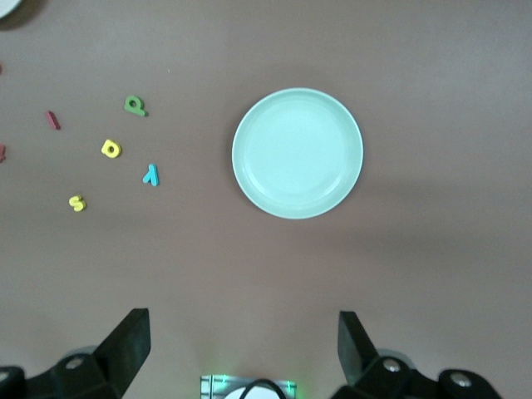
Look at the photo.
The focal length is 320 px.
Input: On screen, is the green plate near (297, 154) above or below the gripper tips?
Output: above
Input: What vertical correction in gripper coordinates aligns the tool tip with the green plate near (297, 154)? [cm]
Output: up: 9.3
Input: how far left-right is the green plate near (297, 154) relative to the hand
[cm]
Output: right: 6.0
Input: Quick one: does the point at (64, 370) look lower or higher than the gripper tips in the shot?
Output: lower
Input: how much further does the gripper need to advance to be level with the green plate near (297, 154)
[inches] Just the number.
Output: 14.0
